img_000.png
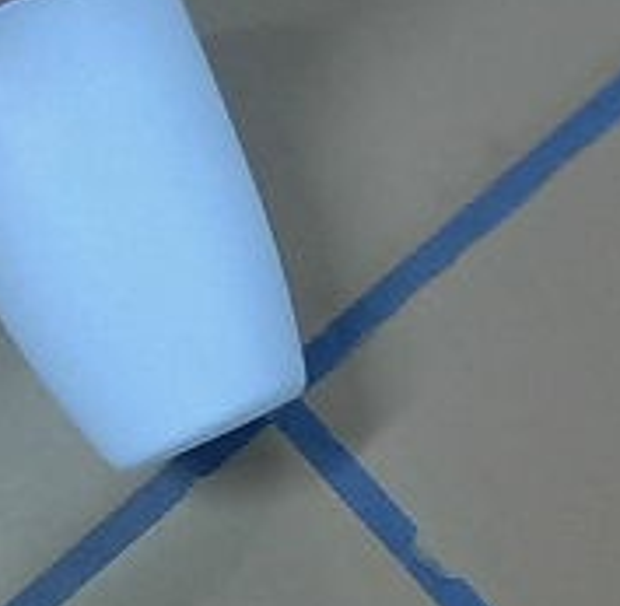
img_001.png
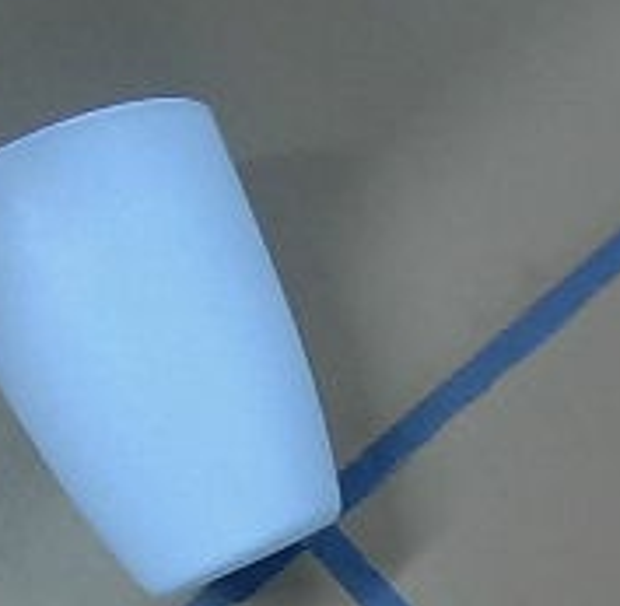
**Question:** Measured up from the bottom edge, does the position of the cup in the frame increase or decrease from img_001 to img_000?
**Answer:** increase

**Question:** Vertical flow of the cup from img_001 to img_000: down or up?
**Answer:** up

